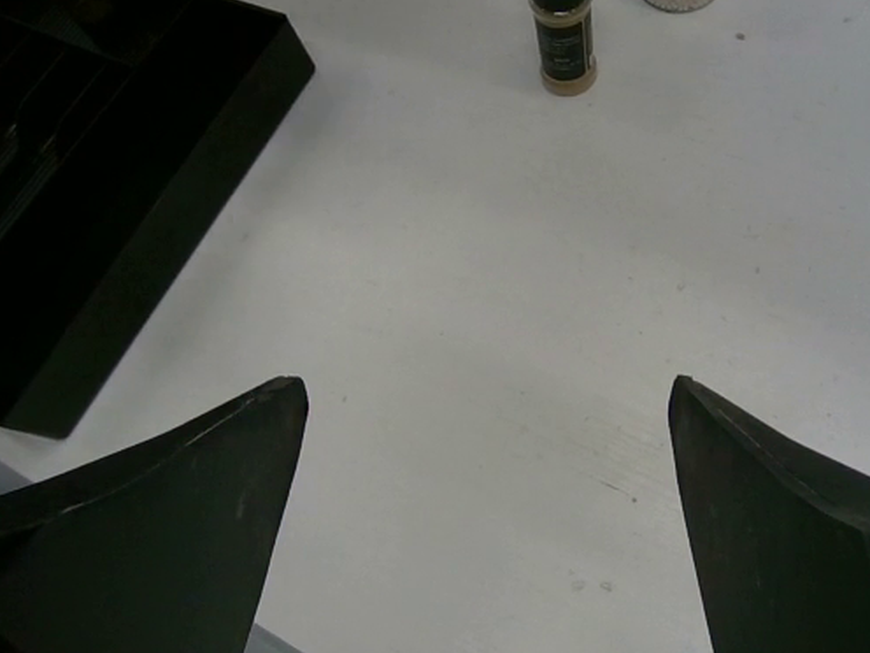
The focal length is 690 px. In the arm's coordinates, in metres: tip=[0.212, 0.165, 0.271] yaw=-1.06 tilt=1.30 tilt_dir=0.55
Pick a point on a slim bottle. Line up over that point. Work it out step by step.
Slim bottle: at (558, 14)
Where the gripper would land: (571, 527)
Offset right in the picture ≈ 0.006 m
Offset up in the picture ≈ 0.290 m
Picture right, in the arm's axes = (cos(yaw), sin(yaw)) = (cos(-1.06), sin(-1.06)) = (0.489, -0.872)
Picture up, in the arm's axes = (-sin(yaw), cos(yaw)) = (0.872, 0.489)
Move = offset right · picture right + offset up · picture up = 0.006 · (0.489, -0.872) + 0.290 · (0.872, 0.489) = (0.256, 0.137) m
New position = tip + move = (0.212, 0.165) + (0.256, 0.137) = (0.468, 0.302) m
Distance to move = √(0.256² + 0.137²) = 0.290 m
Already lined up (within 0.02 m)? 0.290 ≥ 0.02, so no
